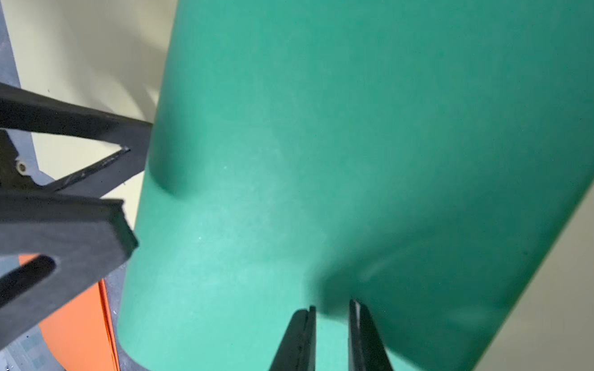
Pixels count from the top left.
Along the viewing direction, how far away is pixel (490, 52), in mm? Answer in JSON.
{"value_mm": 58}
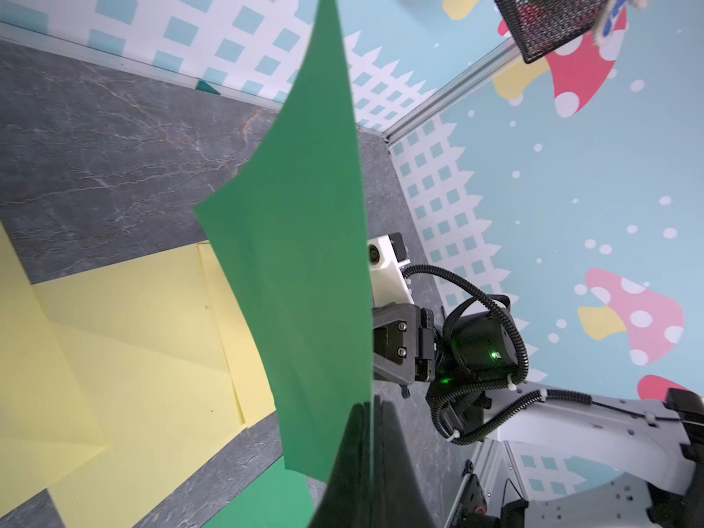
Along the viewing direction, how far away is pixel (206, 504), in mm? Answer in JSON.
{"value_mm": 279}
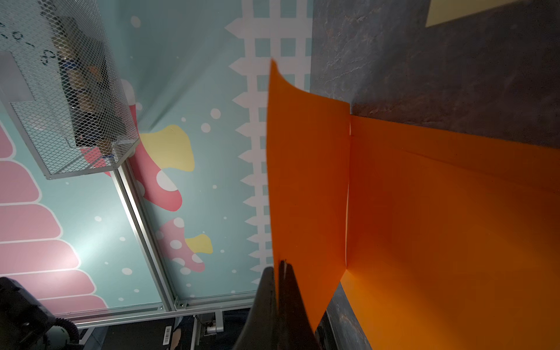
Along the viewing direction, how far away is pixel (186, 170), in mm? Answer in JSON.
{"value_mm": 468}
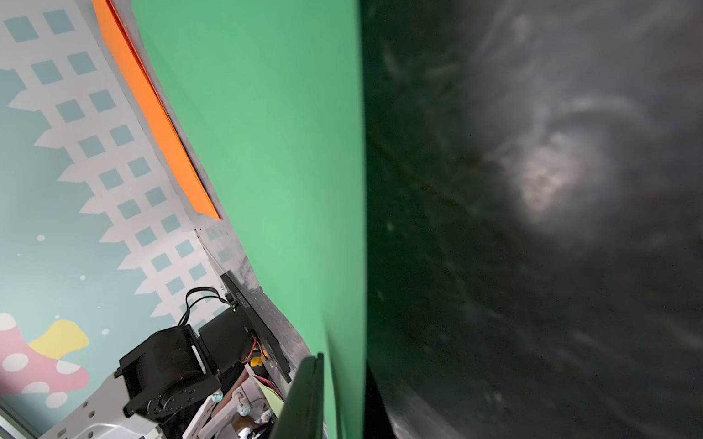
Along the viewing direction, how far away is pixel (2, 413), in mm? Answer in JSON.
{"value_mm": 497}
